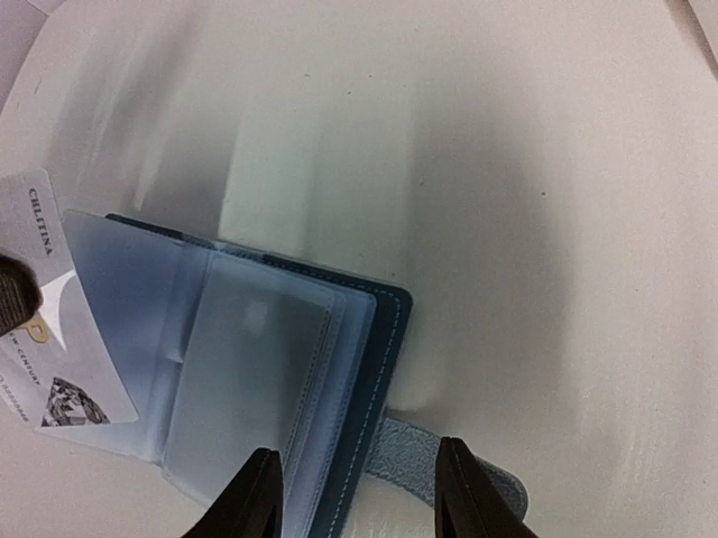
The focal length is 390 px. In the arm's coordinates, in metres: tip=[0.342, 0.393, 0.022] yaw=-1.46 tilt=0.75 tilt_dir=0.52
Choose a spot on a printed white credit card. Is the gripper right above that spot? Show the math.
Printed white credit card: pixel (45, 219)
Going straight down, the gripper lands at: (372, 447)
Error right in the picture ~ -0.062 m
Error up in the picture ~ 0.062 m
Picture right, in the arm's axes = (cos(yaw), sin(yaw)) = (cos(-1.46), sin(-1.46)) = (0.111, -0.994)
Picture up, in the arm's axes = (-sin(yaw), cos(yaw)) = (0.994, 0.111)
Move = error right * picture right + error up * picture up = -0.062 * (0.111, -0.994) + 0.062 * (0.994, 0.111) = (0.055, 0.069) m
New position = tip + move = (0.342, 0.393) + (0.055, 0.069) = (0.397, 0.462) m
Length of the move = sqrt(0.055**2 + 0.069**2) = 0.088 m
Lined up (within 0.02 m)? 0.088 >= 0.02, so no
